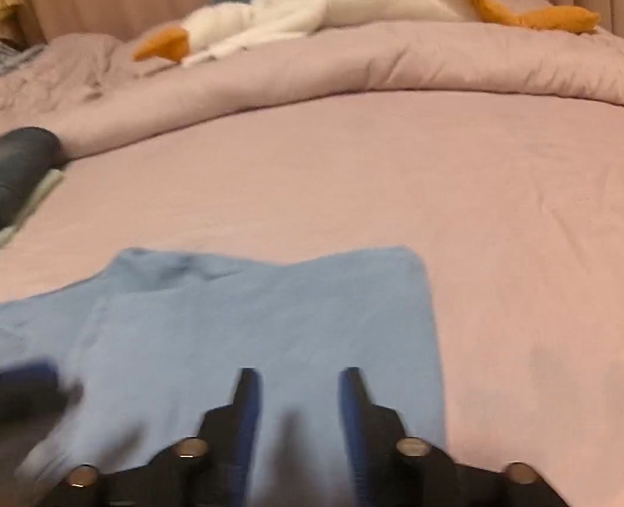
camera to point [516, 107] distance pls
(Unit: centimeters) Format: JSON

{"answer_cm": 35.7}

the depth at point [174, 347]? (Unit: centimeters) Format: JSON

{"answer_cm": 20.1}

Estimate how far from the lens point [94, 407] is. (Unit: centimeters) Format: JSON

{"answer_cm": 17.5}

